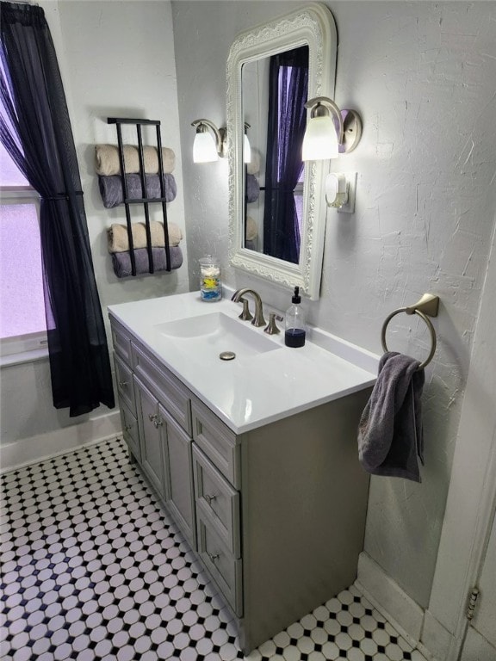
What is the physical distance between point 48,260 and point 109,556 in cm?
125

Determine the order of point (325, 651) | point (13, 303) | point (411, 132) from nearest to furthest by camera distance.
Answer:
point (411, 132)
point (325, 651)
point (13, 303)

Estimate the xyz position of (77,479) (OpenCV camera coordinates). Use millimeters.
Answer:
(-805, 707, 2205)

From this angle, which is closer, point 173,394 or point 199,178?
point 173,394

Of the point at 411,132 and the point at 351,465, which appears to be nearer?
the point at 411,132

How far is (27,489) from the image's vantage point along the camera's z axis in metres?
2.15

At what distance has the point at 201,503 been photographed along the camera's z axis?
149 centimetres

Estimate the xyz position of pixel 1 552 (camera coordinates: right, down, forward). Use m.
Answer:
(-0.97, 0.87, 1.83)

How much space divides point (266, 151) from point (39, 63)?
98 centimetres

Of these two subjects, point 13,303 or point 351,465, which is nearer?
point 351,465

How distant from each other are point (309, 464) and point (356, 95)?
106 centimetres

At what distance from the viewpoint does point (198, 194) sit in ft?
7.30

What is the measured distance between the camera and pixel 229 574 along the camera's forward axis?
1392mm

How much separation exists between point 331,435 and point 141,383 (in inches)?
32.1

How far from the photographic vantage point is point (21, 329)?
221cm

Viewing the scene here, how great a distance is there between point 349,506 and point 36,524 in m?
1.32

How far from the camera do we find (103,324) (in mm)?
2262

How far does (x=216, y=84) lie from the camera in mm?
1921

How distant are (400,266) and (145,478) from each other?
1557 millimetres

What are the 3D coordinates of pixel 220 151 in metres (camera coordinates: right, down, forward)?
(-0.12, -0.74, 1.94)

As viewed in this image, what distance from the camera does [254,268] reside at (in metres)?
1.86

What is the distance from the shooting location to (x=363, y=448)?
1231mm

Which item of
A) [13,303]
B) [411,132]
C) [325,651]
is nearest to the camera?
[411,132]
